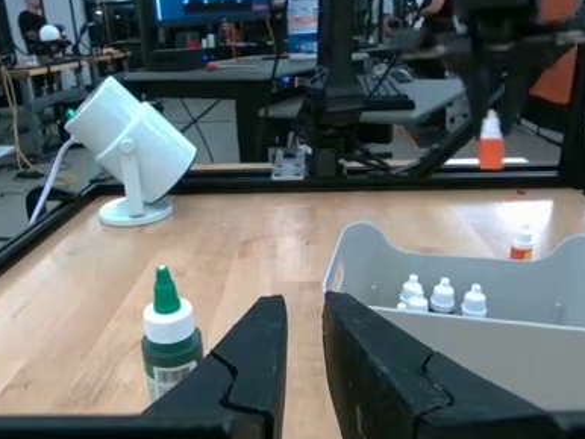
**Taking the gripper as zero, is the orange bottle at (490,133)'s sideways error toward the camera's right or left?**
Right

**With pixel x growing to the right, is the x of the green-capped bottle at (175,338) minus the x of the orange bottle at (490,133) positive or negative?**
Negative

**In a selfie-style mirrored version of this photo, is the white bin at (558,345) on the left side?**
Yes

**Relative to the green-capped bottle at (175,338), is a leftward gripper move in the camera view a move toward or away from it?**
Toward

